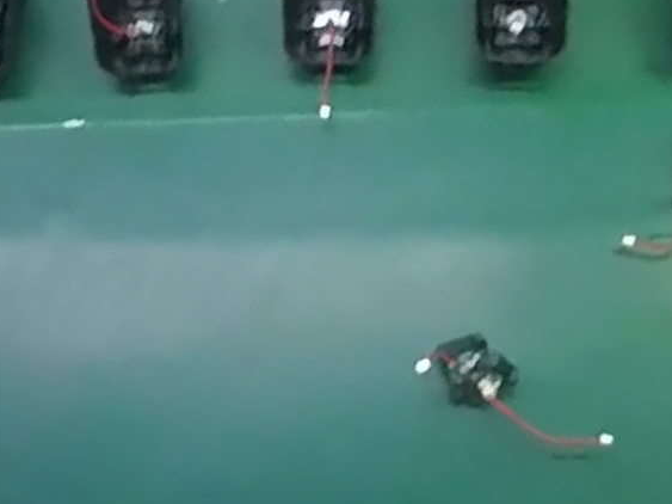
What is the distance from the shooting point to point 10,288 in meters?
0.454

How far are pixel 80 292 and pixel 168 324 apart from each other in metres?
0.045

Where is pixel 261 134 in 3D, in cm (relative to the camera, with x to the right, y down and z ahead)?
(-3.5, -5.6, 45.8)

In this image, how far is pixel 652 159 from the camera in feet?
1.423

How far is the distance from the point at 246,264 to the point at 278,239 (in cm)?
1.9

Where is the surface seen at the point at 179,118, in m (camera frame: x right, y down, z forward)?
(-0.075, -0.064, 0.462)

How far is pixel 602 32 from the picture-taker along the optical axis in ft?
1.491

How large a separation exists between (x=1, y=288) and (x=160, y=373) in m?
0.086

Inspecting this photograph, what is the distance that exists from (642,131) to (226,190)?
0.640ft

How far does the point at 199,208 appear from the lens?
456 millimetres

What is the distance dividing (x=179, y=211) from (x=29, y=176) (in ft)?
0.240

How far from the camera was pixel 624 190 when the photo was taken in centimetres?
43.3

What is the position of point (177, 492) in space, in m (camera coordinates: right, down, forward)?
(-0.072, 0.108, 0.435)

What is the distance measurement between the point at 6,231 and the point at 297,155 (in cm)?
14.2

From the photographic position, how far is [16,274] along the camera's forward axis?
45.5 centimetres

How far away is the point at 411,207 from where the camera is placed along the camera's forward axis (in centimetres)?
45.0

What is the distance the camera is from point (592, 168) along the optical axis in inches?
17.39

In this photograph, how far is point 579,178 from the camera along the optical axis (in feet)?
1.451
